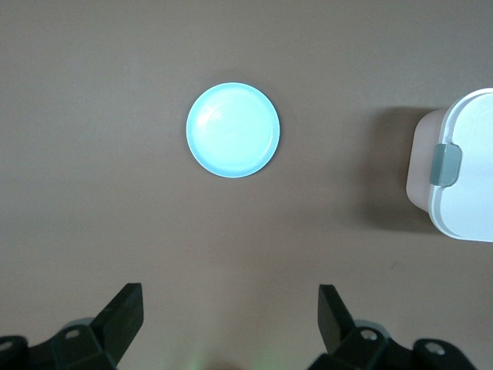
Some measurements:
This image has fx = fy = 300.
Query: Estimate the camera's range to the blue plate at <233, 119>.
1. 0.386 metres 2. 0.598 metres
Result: 2.
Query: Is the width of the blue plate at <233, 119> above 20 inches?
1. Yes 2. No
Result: 2.
